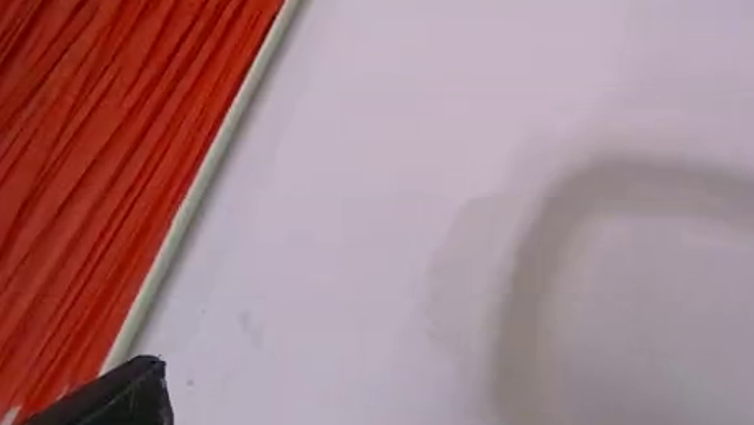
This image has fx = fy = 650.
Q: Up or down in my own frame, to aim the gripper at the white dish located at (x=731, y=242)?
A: Move the gripper down.
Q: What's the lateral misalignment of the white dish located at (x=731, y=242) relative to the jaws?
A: 0.110 meters right or so.
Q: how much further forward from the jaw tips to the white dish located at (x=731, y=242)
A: Roughly 0.160 meters ahead of the tips.
